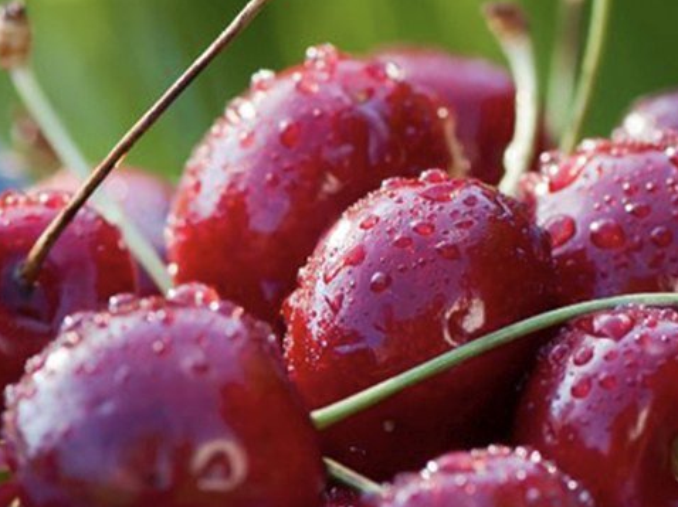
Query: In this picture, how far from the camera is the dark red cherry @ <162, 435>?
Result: ~22.8cm
